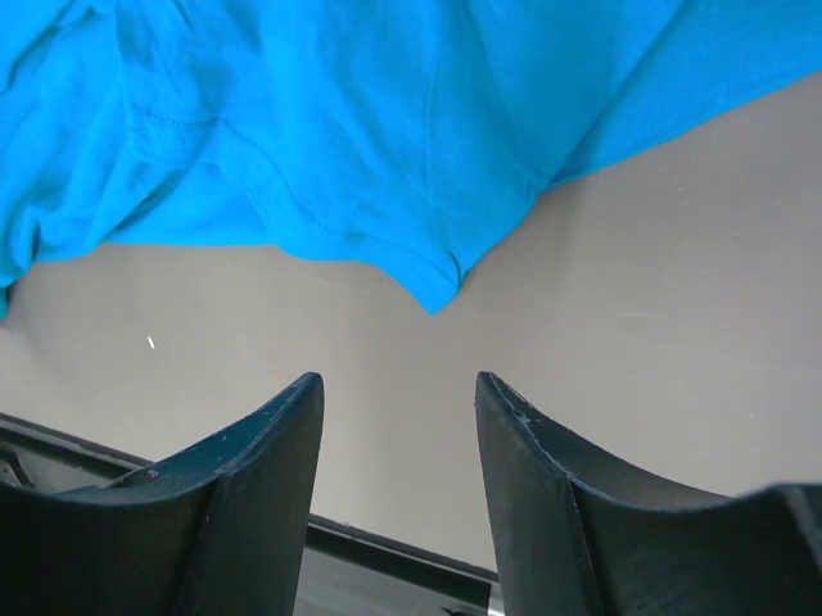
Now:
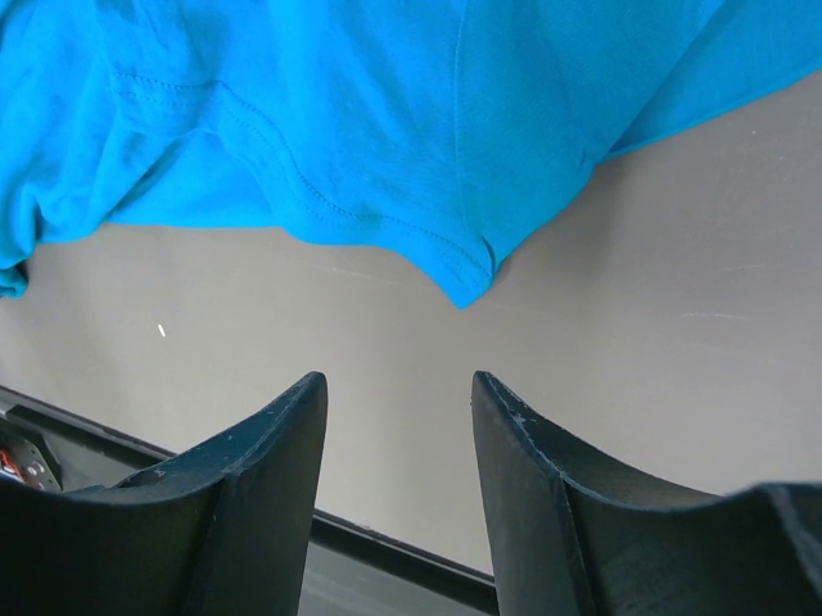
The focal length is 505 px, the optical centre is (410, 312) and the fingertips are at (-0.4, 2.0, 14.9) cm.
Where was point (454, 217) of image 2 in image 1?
[426, 235]
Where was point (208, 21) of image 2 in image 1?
[216, 69]
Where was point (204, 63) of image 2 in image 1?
[210, 104]
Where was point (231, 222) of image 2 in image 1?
[228, 241]
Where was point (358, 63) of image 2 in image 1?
[346, 109]
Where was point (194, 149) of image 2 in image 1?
[194, 176]
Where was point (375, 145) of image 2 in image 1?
[361, 176]
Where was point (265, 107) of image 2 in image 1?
[261, 141]
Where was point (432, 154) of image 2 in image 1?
[409, 184]
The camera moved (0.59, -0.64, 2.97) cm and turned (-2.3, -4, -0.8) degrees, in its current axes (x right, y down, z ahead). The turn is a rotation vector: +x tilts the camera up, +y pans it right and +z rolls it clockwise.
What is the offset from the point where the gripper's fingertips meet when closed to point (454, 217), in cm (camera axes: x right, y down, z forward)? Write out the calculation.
Match in image 1: (426, 235)
Lens distortion: small
With the camera's turn undone = (426, 235) rotated by (2.3, 4, 0.8) degrees = (463, 214)
Shift in x = 463 − 454 = 9 px, too small to triangulate
Depth ≈ 15.9 cm
Right of the camera = (x − centre x) × depth ÷ focal length = (454 − 410) × 15.9 ÷ 505 = 1.4 cm
Down from the camera = (y − centre y) × depth ÷ focal length = (217 − 312) × 15.9 ÷ 505 = -3.0 cm
From the fingertips = (right, down, depth) − fingertips = (1.4, -3.0, 15.9) − (-0.4, 2.0, 14.9) = (1.8, -5.0, 1.0) cm
Would the fingertips close on that exact spot? no
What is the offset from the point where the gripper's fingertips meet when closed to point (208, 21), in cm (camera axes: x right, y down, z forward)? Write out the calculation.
Match in image 1: (216, 69)
Lens distortion: small
With the camera's turn undone = (216, 69) rotated by (2.3, 4, 0.8) degrees = (256, 47)
Shift in x = 256 − 208 = 48 px
Pixels from centre = 256 − 410 = -154 px
Depth = (focal length × move right − pixels from centre × move ahead) ÷ shift = (505 × 0.59 − (-154) × 2.97) ÷ 48 = (297.95 − (-457.38)) ÷ 48 = 755.33 ÷ 48 = 15.7 cm
Right of the camera ≈ -6.4 cm
Down from the camera ≈ -9.2 cm
From the fingertips = (right, down, depth) − fingertips = (-6.4, -9.2, 15.7) − (-0.4, 2.0, 14.9) = (-6.0, -11.2, 0.8) cm
Would the fingertips close on that exact spot? no
